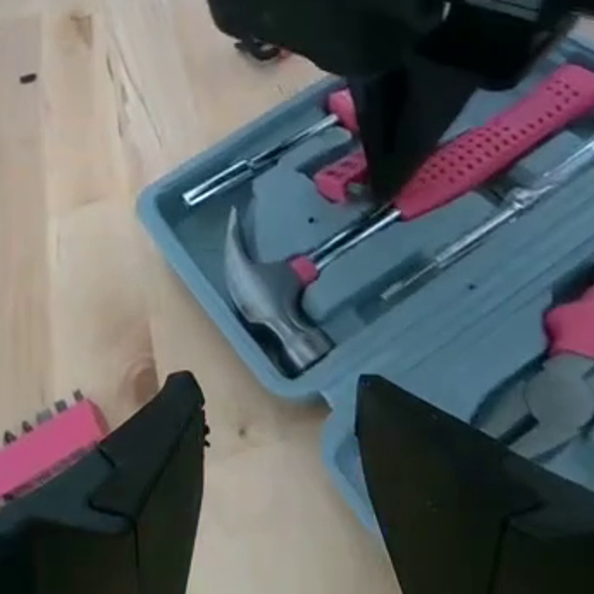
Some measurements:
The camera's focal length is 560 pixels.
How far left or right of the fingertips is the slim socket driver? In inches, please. 0.3 in left
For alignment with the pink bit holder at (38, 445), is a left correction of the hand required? yes
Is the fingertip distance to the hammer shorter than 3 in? no
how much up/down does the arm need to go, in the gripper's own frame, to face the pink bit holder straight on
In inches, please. 2.7 in down
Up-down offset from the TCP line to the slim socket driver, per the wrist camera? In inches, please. 1.0 in up
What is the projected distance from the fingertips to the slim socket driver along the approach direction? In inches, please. about 6.2 in
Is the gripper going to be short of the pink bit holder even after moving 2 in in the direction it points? yes
